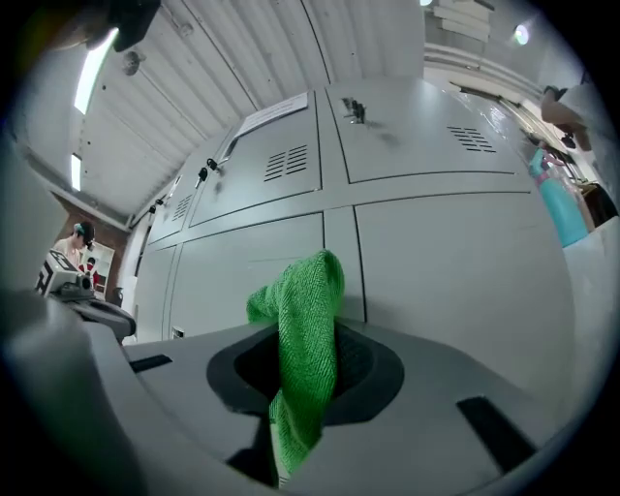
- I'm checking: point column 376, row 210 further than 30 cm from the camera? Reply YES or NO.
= NO
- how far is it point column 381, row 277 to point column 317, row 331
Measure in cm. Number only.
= 6.6
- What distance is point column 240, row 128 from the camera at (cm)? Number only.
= 34.9
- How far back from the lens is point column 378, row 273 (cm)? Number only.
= 11.2
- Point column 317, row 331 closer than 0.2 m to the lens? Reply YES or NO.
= YES
